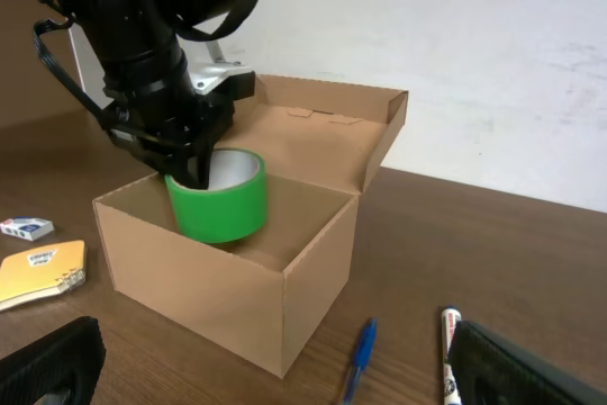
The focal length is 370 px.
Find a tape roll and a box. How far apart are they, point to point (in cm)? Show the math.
Tape roll: at (222, 213), depth ≈ 30.5 cm
Box: at (247, 290), depth ≈ 24.8 cm
Difference across the image ≈ 5.7 cm
Depth difference = 30.5 - 24.8 = 5.7 cm
Total distance = √(difference across the image² + depth difference²) = √(5.7² + 5.7²) = 8.1 cm
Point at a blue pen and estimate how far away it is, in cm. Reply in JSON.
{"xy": [364, 348], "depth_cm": 29.4}
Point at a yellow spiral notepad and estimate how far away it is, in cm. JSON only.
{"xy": [39, 271], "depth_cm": 36.4}
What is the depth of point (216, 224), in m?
0.310
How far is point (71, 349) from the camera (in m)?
0.081
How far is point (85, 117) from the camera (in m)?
0.909
